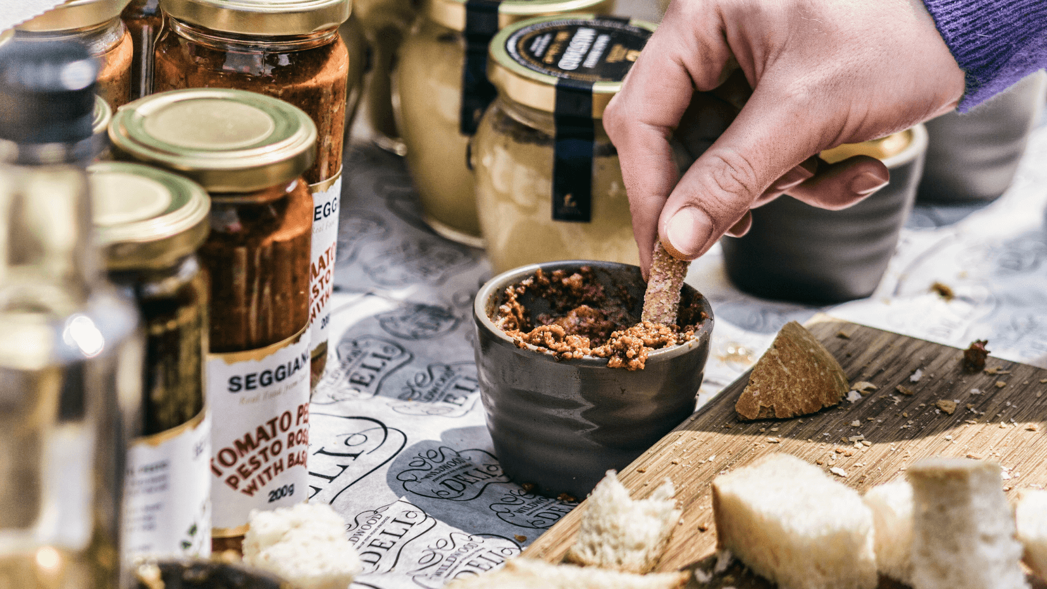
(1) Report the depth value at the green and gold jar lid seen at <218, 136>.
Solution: 0.391m
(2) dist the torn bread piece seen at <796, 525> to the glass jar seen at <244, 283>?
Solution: 0.163m
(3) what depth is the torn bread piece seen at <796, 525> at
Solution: 0.411m
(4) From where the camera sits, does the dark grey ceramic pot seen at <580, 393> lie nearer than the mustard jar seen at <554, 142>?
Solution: Yes
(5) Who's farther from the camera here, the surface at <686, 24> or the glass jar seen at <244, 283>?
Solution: The surface at <686, 24>
